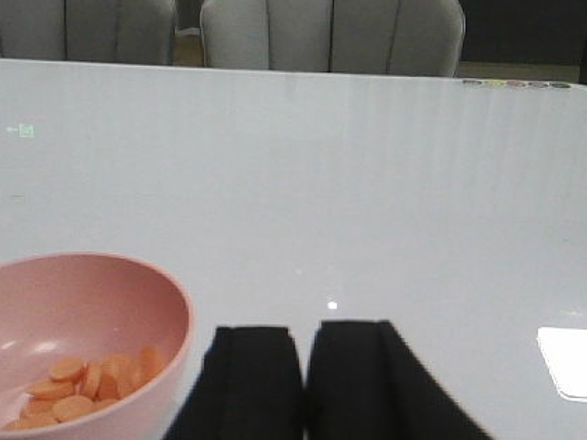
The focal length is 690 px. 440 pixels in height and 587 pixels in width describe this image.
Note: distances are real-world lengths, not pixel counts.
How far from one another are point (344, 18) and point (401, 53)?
0.13m

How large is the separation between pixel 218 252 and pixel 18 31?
1039mm

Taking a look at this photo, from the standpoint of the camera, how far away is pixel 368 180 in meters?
0.61

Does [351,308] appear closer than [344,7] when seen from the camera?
Yes

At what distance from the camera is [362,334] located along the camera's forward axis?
117mm

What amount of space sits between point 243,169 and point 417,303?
23.7 centimetres

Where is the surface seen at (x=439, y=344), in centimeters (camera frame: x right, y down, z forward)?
(8.7, 7.4, 41.8)

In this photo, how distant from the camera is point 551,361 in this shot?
1.344ft

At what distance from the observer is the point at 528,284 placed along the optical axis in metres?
0.48

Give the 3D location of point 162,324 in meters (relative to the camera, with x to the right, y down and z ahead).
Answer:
(-0.071, 0.057, 0.375)

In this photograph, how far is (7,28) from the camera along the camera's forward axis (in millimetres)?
1326

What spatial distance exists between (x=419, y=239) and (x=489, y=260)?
53 millimetres

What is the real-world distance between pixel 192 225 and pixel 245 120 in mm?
235

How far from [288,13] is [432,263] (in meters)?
0.89

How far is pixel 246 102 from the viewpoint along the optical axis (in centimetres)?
78.9

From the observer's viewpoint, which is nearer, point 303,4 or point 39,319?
point 39,319

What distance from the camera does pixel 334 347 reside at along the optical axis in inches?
4.47

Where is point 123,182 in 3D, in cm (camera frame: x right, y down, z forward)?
(-14.7, -3.3, 59.6)

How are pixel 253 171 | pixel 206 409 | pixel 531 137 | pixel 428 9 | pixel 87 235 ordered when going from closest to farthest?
pixel 206 409 < pixel 87 235 < pixel 253 171 < pixel 531 137 < pixel 428 9

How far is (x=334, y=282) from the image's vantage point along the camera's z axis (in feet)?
1.54

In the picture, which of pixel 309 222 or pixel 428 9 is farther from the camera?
pixel 428 9

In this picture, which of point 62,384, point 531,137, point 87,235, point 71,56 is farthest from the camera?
point 71,56

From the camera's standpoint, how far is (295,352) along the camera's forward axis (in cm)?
11.2
